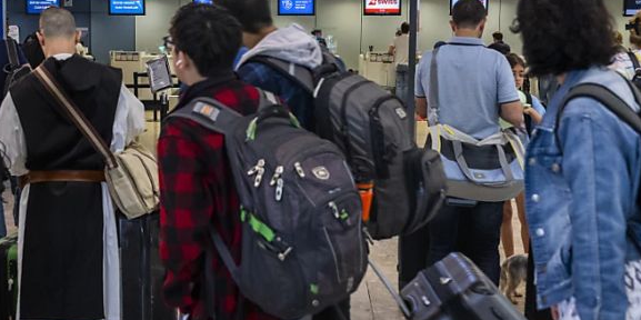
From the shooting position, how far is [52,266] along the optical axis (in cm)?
343

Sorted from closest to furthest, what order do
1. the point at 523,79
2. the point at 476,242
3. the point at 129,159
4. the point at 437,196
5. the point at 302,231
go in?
the point at 302,231
the point at 437,196
the point at 129,159
the point at 476,242
the point at 523,79

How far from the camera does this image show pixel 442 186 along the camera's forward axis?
8.92ft

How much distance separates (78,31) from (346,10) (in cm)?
2147

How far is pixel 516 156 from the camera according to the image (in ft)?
13.3

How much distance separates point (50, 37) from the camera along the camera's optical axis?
3.40m

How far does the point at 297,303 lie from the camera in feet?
6.28

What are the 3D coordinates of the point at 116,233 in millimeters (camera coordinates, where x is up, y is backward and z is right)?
(-307, -3540, -849)

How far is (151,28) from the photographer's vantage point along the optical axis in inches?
982

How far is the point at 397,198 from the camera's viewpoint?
262 cm

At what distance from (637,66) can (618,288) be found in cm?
232

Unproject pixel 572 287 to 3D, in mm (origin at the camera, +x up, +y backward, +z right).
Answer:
(-270, -1880, 535)

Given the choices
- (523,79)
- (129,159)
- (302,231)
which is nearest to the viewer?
(302,231)

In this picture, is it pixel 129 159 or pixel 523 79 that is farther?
pixel 523 79

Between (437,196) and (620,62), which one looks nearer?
(437,196)

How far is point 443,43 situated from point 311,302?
2.31m

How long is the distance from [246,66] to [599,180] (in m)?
1.16

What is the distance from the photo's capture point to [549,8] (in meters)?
1.90

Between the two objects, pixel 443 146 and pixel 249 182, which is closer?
pixel 249 182

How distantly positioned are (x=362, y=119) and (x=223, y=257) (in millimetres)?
671

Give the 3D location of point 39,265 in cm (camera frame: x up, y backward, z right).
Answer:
(-43, -343, -114)

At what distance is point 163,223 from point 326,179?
418 mm

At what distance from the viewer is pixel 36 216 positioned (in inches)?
134
